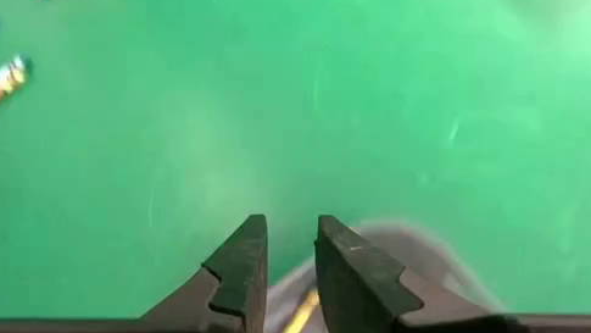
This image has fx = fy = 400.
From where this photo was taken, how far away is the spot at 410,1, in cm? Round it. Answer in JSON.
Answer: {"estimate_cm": 30}
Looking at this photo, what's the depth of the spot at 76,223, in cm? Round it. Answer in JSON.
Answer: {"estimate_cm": 28}
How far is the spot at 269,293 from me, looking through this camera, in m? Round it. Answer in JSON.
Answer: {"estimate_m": 0.26}
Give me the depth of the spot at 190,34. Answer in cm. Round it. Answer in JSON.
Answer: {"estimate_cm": 30}
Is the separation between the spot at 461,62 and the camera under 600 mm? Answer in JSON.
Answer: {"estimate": true}
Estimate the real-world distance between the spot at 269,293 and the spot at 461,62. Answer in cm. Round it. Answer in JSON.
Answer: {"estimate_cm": 21}
